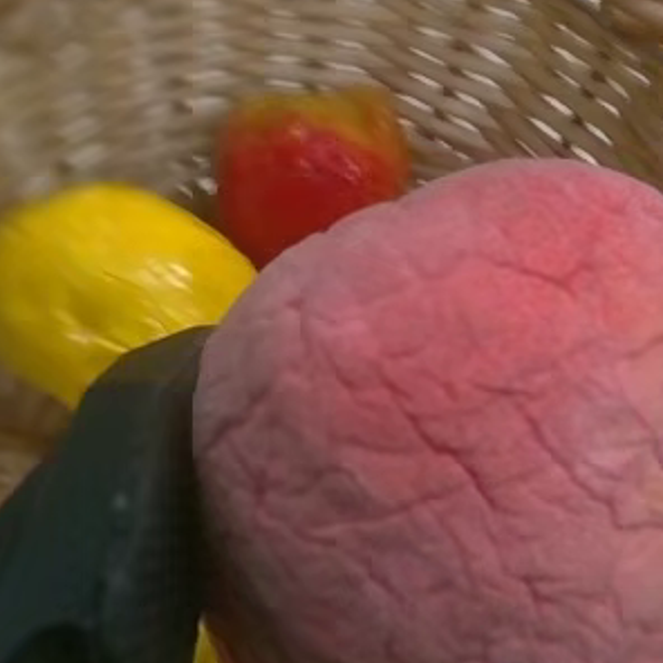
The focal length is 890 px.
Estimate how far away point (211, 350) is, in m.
0.078
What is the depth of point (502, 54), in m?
0.204
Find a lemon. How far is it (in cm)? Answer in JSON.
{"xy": [95, 272], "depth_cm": 18.6}
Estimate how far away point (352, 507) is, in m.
0.065
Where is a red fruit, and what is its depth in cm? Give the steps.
Position in the image: (303, 160)
Opposite edges: (218, 202), (393, 111)
Span in pixels = √((393 − 218)² + (202 − 111)²) = 197 px
Physical span ≈ 4.8 cm
Depth = focal length × physical span ÷ span in pixels = 890 × 4.8 ÷ 197 = 21.7 cm
